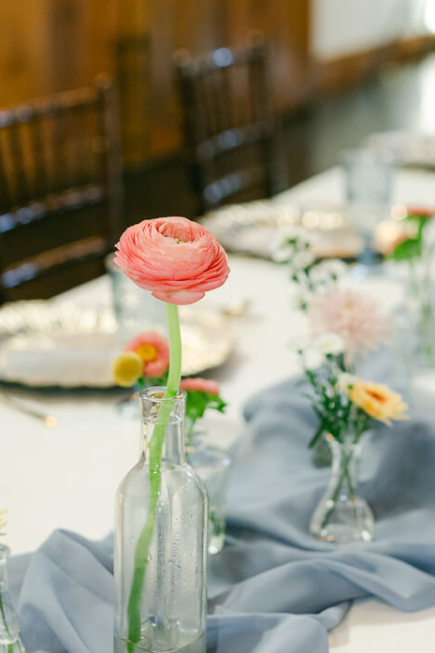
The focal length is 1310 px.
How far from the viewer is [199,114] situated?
258cm

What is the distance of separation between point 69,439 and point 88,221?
136 inches

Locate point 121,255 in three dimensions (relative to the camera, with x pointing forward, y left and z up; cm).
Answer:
(86, 6, 5)

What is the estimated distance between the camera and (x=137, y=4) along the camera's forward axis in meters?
5.40

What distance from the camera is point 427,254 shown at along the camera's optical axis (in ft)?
5.29

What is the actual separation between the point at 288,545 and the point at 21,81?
392cm

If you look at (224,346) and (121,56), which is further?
(121,56)

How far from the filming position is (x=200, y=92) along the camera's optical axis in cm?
261

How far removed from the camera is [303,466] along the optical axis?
1.34 metres

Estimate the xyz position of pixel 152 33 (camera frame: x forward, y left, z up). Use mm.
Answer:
(5541, 273, 1240)

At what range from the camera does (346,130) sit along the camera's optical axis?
6354 millimetres

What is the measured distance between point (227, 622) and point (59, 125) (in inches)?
158

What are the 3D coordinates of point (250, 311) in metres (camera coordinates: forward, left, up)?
(1.86, -0.05, 0.02)

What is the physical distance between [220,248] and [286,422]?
1.83 ft

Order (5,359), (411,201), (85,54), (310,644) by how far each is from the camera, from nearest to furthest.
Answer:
(310,644)
(5,359)
(411,201)
(85,54)

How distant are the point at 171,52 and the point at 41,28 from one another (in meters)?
0.92

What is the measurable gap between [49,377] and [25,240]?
312cm

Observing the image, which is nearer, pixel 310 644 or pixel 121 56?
pixel 310 644

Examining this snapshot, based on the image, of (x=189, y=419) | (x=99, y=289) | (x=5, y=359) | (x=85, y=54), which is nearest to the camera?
(x=189, y=419)

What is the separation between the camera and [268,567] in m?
1.16

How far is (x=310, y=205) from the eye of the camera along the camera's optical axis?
89.4 inches

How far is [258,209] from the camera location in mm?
2278

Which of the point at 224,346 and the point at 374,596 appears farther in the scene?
the point at 224,346
